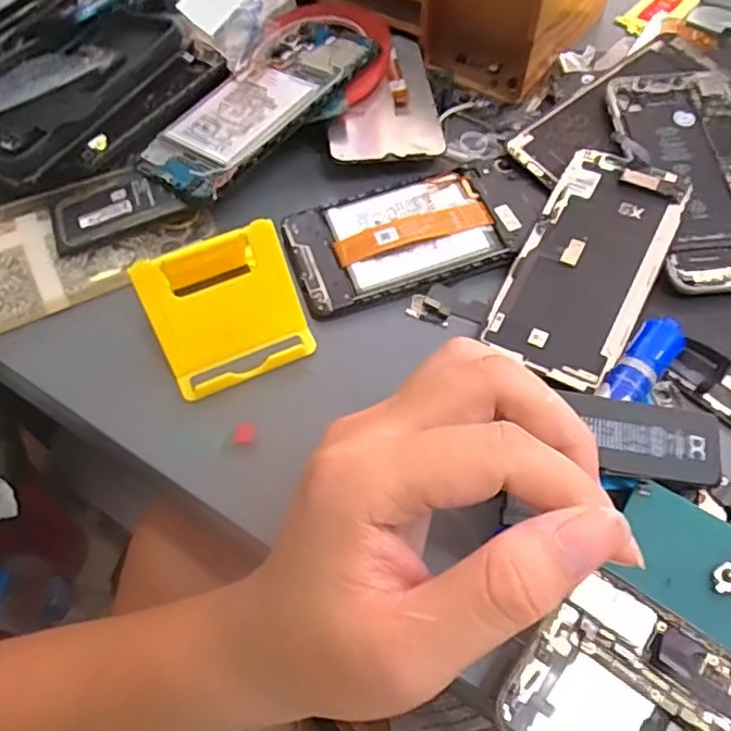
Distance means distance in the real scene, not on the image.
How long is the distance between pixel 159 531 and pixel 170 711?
27.9 cm

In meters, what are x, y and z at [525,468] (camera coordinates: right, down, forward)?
(0.046, 0.029, 0.176)

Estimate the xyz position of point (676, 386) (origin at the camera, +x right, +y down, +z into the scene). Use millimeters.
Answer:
(149, 10, 299)

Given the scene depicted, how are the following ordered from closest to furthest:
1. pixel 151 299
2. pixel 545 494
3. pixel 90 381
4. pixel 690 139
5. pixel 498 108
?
1. pixel 545 494
2. pixel 151 299
3. pixel 90 381
4. pixel 690 139
5. pixel 498 108

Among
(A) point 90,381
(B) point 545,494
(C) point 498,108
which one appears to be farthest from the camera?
(C) point 498,108

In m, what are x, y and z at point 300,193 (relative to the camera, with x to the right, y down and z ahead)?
(-0.039, -0.104, 0.375)

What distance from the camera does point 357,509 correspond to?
0.179 m

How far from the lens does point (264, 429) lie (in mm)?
295

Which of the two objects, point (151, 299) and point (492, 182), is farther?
point (492, 182)

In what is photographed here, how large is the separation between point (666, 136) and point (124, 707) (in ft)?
1.279

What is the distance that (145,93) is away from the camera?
396 mm

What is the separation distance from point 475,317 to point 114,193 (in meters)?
0.221

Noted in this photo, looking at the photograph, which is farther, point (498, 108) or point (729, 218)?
point (498, 108)

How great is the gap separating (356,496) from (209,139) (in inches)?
10.51

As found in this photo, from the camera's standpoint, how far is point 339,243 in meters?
0.345

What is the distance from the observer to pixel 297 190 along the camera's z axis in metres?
0.376

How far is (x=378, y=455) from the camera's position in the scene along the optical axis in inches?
7.27

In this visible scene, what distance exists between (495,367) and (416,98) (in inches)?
10.11

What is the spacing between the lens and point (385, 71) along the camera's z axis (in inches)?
15.82

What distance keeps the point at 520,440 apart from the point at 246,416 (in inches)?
6.22

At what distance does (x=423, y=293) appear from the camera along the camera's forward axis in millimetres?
333

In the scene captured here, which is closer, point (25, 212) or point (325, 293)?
point (325, 293)

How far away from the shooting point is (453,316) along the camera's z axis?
328 mm
